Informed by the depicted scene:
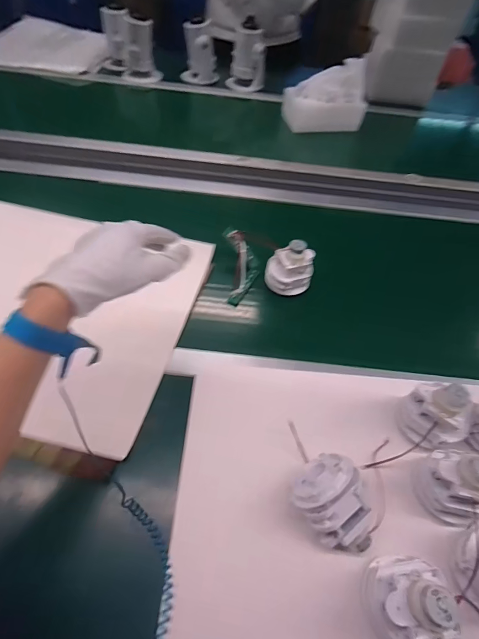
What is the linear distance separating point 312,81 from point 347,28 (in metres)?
0.619

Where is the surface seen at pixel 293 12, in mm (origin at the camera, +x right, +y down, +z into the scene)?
(190, -1085, 1177)

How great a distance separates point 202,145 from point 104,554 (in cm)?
140.7

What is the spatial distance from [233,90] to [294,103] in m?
0.343

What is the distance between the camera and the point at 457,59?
1.332 meters

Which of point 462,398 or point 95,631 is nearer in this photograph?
point 462,398

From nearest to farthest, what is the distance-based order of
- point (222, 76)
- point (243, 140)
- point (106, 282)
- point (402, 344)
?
point (106, 282)
point (402, 344)
point (222, 76)
point (243, 140)

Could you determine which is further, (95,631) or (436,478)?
(95,631)

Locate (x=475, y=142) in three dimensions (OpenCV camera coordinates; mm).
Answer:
(912, -682, 1282)

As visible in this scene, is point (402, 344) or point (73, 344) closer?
point (73, 344)

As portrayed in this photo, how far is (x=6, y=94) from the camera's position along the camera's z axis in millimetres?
1238

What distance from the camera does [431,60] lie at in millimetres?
1048

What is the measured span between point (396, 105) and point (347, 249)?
619 mm

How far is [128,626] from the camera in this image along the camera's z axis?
16.36 inches

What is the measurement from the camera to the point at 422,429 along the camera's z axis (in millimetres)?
387

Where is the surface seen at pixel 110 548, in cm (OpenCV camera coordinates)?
(-17.1, 30.2, 44.0)

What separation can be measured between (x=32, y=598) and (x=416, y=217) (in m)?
1.016

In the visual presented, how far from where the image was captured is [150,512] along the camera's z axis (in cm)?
35.2

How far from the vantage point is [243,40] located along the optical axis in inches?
41.54

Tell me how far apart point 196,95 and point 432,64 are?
79.3cm

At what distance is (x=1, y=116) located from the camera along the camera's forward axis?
1275mm

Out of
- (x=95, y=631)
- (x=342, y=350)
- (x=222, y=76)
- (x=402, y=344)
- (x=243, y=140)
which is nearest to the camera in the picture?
(x=95, y=631)

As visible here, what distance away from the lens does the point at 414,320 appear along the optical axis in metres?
0.879
